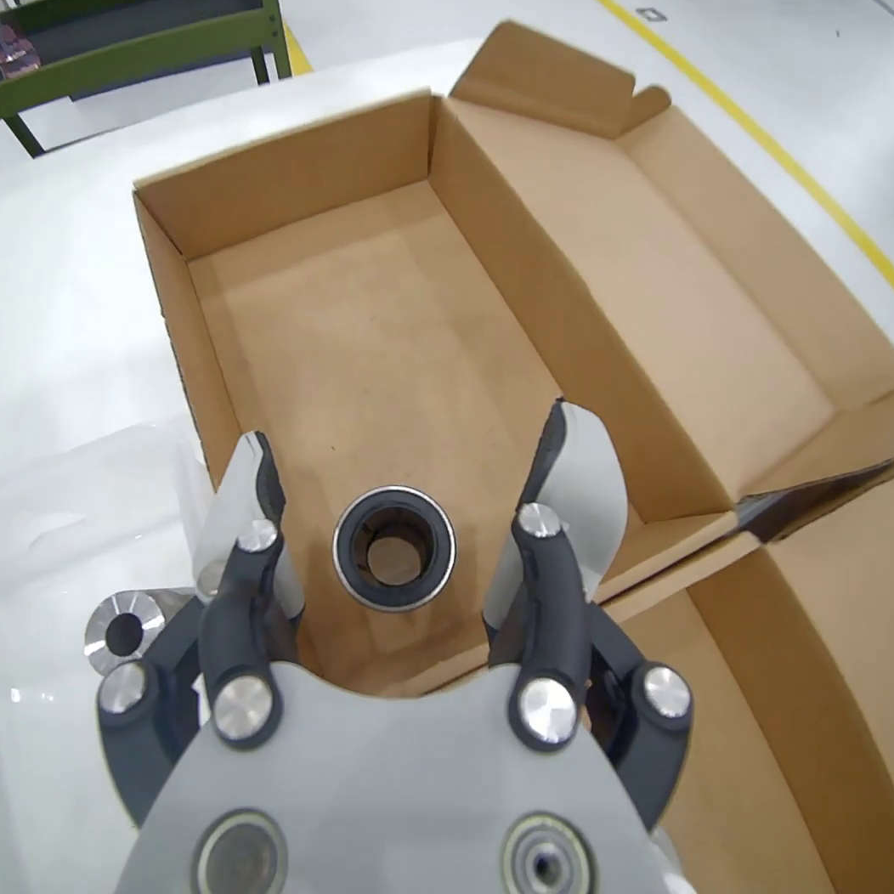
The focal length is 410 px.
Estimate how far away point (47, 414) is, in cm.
26.7
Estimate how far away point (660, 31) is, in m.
1.48
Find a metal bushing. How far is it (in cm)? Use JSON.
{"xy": [395, 546], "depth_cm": 23.0}
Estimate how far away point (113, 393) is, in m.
0.27
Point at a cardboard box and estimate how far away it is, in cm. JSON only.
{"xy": [387, 287], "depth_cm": 29.0}
